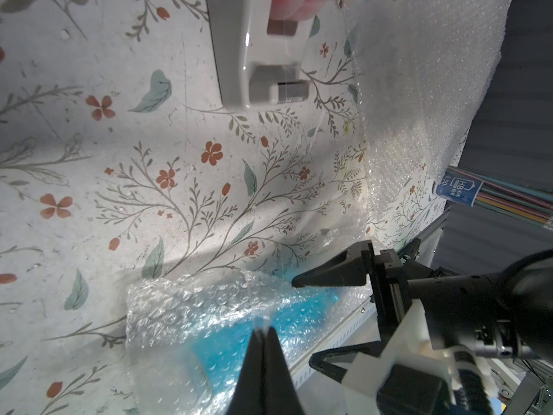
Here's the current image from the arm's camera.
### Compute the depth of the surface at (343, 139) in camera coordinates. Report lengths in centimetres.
26.2

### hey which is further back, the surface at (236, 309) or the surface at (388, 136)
surface at (388, 136)

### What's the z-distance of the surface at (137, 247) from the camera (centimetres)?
15.0

